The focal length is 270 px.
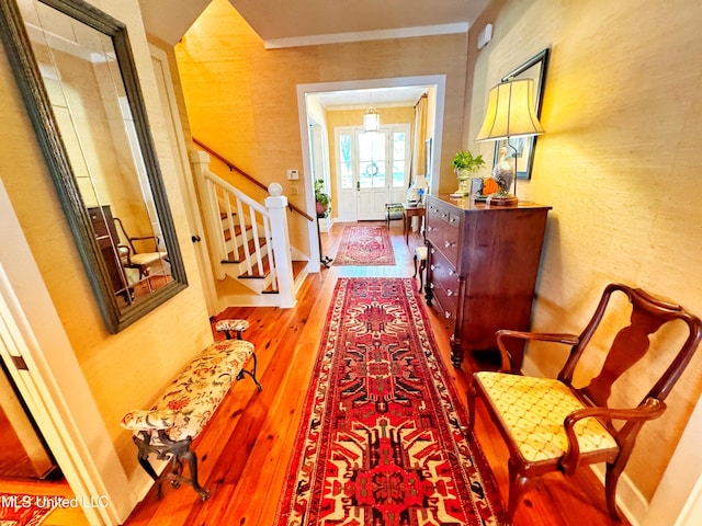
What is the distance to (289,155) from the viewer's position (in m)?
3.68

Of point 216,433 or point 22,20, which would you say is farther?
point 216,433

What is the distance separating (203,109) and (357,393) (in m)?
3.94

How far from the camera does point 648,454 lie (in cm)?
109

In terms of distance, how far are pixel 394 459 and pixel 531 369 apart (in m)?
1.18

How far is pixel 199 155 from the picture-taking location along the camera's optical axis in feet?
8.87

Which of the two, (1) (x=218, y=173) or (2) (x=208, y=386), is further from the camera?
(1) (x=218, y=173)

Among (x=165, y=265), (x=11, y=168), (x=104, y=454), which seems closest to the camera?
(x=11, y=168)

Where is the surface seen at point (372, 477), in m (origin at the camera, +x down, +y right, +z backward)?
(1.06, 0.11, -1.34)

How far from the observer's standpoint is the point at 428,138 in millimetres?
4805

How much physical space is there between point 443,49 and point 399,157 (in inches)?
154

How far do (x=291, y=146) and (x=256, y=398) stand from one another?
3060mm

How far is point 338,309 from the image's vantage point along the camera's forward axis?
300 cm

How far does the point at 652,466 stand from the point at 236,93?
470cm

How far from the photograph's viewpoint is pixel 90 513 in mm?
1118

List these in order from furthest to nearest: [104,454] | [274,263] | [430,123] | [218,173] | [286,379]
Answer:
[430,123] → [218,173] → [274,263] → [286,379] → [104,454]

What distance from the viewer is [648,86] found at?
41.9 inches

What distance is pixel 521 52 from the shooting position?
196cm

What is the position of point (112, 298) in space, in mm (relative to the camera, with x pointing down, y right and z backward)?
(147, -982, -1121)

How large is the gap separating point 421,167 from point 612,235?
504cm

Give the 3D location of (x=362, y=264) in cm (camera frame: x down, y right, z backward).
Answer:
(3, 18, -436)

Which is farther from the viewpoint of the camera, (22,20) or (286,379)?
(286,379)

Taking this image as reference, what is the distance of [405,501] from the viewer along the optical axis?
1.24m
